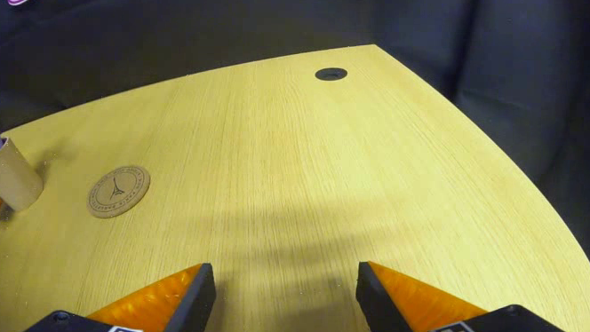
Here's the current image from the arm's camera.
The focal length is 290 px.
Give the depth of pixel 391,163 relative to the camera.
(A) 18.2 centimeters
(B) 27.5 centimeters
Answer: (B) 27.5 centimeters
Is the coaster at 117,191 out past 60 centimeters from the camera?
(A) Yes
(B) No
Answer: (B) No
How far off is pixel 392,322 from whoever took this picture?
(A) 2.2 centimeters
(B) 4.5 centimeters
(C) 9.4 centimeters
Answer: (C) 9.4 centimeters
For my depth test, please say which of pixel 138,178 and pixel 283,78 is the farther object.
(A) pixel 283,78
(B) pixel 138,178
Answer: (A) pixel 283,78
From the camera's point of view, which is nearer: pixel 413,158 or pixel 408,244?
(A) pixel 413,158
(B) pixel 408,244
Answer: (B) pixel 408,244
